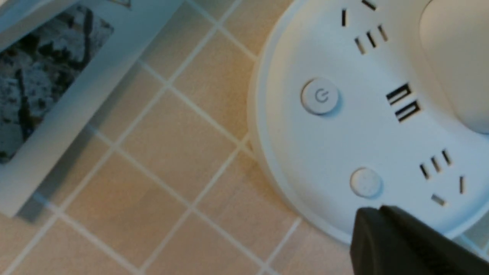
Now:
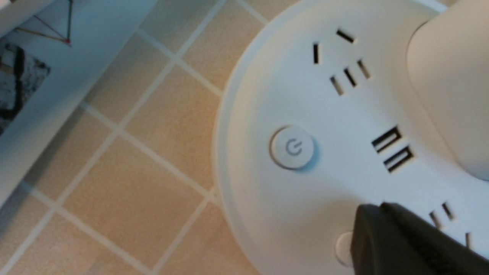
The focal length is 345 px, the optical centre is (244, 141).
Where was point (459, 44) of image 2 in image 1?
[461, 10]
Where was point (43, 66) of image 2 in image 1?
[108, 26]
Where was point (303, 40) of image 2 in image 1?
[334, 6]
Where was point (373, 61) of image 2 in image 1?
[391, 26]
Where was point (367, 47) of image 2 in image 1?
[387, 14]
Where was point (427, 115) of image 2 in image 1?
[433, 75]
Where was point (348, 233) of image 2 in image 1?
[363, 170]
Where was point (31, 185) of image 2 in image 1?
[96, 128]
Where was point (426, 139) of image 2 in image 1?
[432, 96]
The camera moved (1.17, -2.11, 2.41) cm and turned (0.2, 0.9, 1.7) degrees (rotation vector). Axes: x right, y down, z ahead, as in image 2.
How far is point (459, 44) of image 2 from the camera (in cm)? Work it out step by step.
Same point in image 1: (461, 10)
Lens distortion: small
Corrected for the turn = (461, 10) rotated by (-0.2, -0.9, -1.7) degrees = (449, 6)
Parallax in y = 6 - 44 = -38 px
Pixels from centre = 6 - 141 = -135 px
Depth = (focal length * move down - pixels from centre * move ahead) / parallax = (345 * (-2.11) - (-135) * 2.41) / (-38) = (-727.95 - (-325.35)) / (-38) = -402.6 / (-38) = 10.6 cm
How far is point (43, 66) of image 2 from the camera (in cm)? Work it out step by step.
Same point in image 1: (108, 26)
Lens distortion: small
Corrected for the turn = (108, 26) rotated by (-0.2, -0.9, -1.7) degrees = (98, 31)
Parallax in x = 98 - 43 = 55 px
Pixels from centre = 98 - 244 = -146 px
Depth = (focal length * move right - pixels from centre * move ahead) / parallax = (345 * 1.17 - (-146) * 2.41) / 55 = (403.65 - (-351.86)) / 55 = 755.51 / 55 = 13.7 cm
